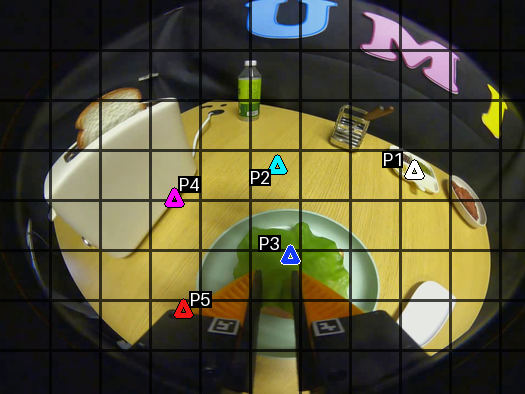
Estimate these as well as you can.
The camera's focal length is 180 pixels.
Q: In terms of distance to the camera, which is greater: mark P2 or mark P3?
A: Of the pair mark P2 and mark P3, the one farther out is mark P2.
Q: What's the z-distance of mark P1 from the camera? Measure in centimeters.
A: Relative to the camera, mark P1 sits at a depth of 32.2 cm.
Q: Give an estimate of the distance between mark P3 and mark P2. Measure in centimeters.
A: Mark P3 and mark P2 are 22.1 cm apart.
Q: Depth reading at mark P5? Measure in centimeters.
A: From where the picture was taken, mark P5 is about 15.5 cm away.
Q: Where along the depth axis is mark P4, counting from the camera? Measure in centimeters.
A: Seen from the camera, mark P4 lies at a depth of 25.7 cm.
